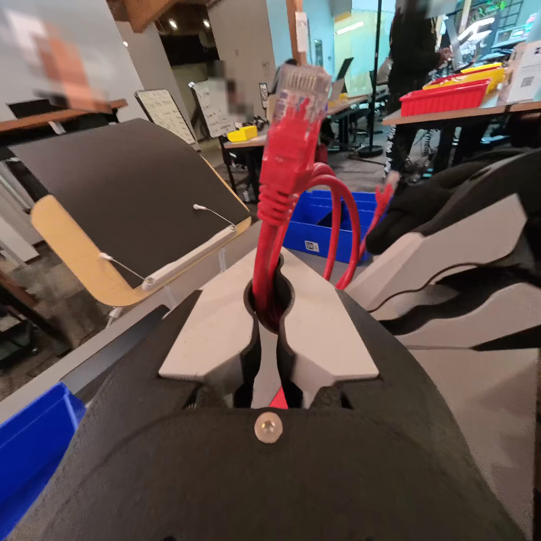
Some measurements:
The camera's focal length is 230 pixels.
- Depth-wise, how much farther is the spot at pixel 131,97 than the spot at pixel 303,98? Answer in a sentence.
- The spot at pixel 131,97 sits deeper in the scene than the spot at pixel 303,98, by 3612 millimetres.
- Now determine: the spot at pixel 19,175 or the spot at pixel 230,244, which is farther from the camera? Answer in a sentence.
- Between the spot at pixel 19,175 and the spot at pixel 230,244, the greater distance from the camera belongs to the spot at pixel 19,175.
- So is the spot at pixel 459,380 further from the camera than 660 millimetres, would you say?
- No
